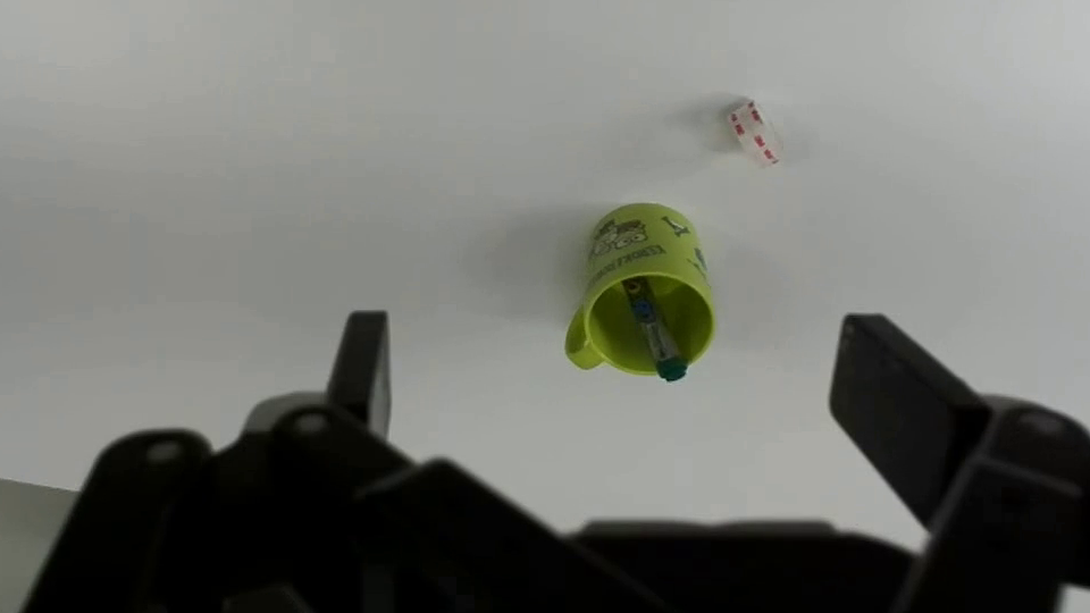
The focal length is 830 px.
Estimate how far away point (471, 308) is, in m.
0.685
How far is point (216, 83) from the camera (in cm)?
60.9
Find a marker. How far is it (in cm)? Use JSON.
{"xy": [665, 355], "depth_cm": 56.4}
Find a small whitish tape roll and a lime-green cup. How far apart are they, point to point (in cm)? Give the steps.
Small whitish tape roll: at (752, 128), depth ≈ 53.3 cm
Lime-green cup: at (645, 242), depth ≈ 56.3 cm
Difference in the image plane ≈ 9.5 cm
Depth difference = 56.3 − 53.3 = 3.0 cm
Distance = √(difference in the image plane² + depth difference²) = √(9.5² + 3.0²) = 10.0 cm
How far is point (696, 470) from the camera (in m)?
0.747
